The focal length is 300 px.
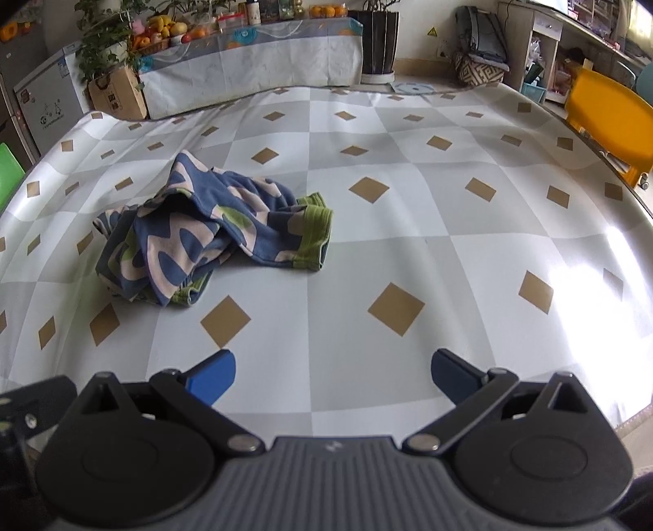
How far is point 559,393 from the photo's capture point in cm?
6.9

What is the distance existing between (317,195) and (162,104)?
157.3cm

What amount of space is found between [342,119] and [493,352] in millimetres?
609

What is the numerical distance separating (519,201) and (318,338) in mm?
373

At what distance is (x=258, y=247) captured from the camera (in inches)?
13.03

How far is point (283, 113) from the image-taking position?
652 millimetres

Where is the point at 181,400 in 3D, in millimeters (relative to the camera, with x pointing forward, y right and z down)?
(73, -43, 33)

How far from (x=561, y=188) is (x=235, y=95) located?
1.601 meters

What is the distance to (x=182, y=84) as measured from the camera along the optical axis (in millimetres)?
1249

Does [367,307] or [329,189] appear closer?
[367,307]

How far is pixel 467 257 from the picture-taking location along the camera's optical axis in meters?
0.328

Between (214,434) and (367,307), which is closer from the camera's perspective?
(214,434)

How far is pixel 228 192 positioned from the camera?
29.7 centimetres

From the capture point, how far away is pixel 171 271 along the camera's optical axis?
0.256 metres

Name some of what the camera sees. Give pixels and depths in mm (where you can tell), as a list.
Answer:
- yellow chair [608, 119]
- yellow triangular warning sign [431, 31]: 1393 mm

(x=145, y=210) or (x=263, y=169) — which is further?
(x=263, y=169)

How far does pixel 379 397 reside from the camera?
0.241 meters

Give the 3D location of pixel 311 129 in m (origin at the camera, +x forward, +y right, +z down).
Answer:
(0.604, -0.048, -0.332)
